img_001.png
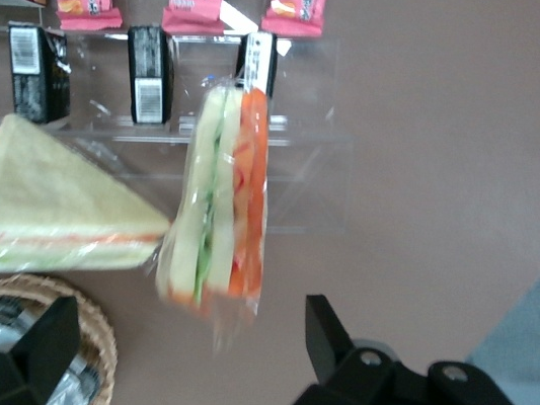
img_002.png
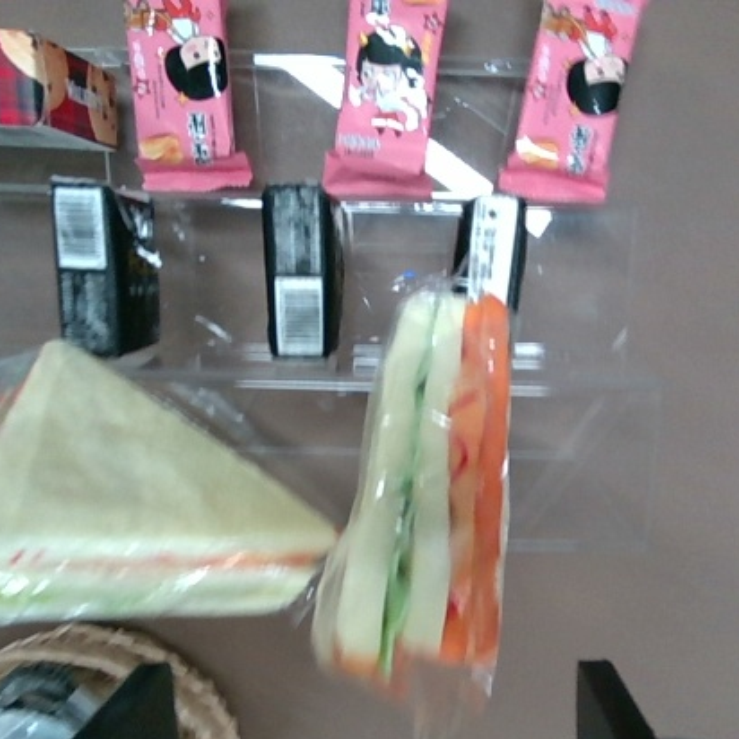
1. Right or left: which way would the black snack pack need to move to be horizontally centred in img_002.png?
right
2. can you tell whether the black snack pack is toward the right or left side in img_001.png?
left
